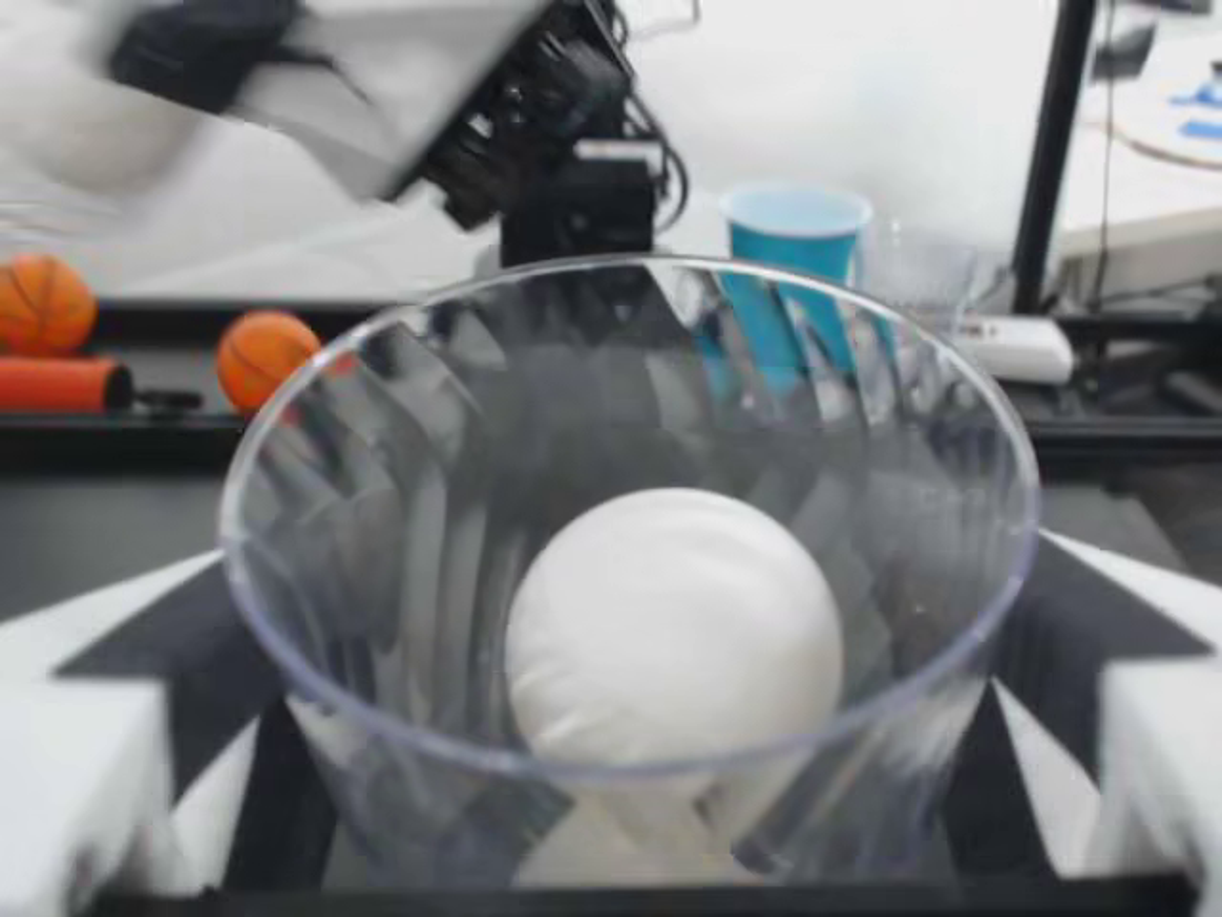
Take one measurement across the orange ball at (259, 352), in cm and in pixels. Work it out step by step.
Real span ~ 5.9 cm
Edge pixels: (222, 389), (295, 318)
Span in the image = sqrt((295 - 222)**2 + (389 - 318)**2) = 102 px
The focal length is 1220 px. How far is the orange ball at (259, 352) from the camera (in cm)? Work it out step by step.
Distance = focal length * real span / span in the image = 1220 * 5.9 / 102 = 70.6 cm
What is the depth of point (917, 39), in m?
0.839
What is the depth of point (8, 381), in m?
0.712
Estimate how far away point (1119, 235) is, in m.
1.029
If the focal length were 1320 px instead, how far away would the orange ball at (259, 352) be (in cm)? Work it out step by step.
Distance = focal length * real span / span in the image = 1320 * 5.9 / 102 = 76.4 cm
